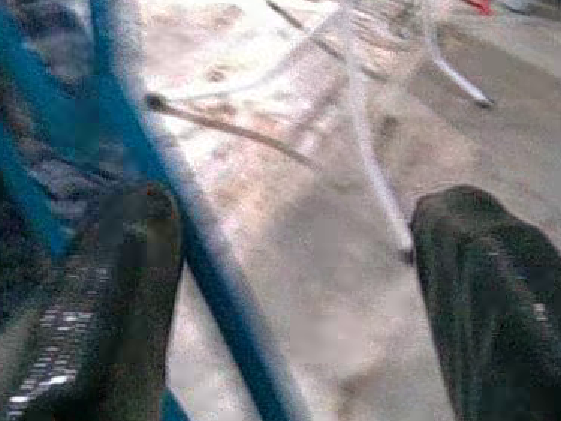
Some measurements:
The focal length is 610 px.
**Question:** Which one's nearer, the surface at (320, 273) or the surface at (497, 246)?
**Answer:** The surface at (497, 246).

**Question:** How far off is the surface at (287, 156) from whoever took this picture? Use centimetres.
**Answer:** 117.9 cm.

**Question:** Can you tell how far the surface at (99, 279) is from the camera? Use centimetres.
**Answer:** 6.8 cm.

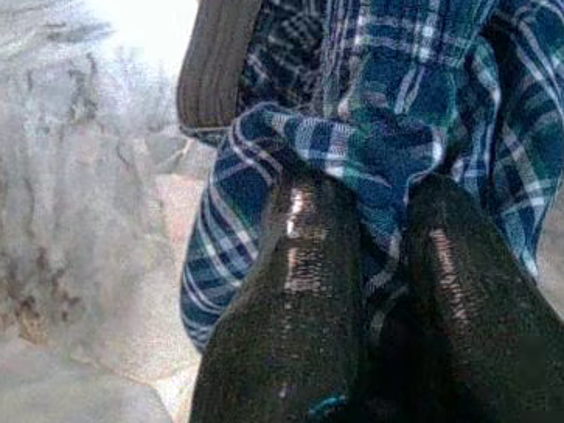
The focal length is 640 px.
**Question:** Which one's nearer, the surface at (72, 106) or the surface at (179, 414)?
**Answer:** The surface at (179, 414).

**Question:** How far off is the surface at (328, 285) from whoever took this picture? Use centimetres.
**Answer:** 6.6 cm.

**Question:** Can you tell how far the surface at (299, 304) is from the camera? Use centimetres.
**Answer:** 6.4 cm.

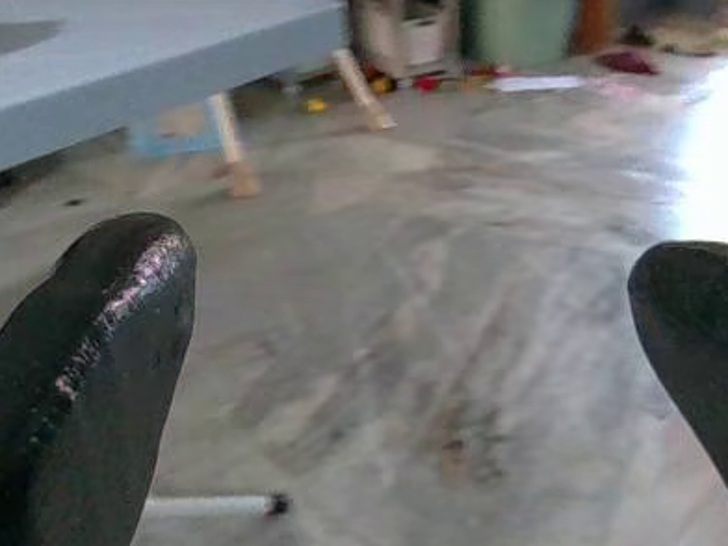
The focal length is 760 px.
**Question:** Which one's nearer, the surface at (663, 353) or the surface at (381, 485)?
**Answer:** The surface at (663, 353).

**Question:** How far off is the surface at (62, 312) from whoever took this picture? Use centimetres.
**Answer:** 7.5 cm.

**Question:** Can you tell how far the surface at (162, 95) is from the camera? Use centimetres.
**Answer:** 60.3 cm.

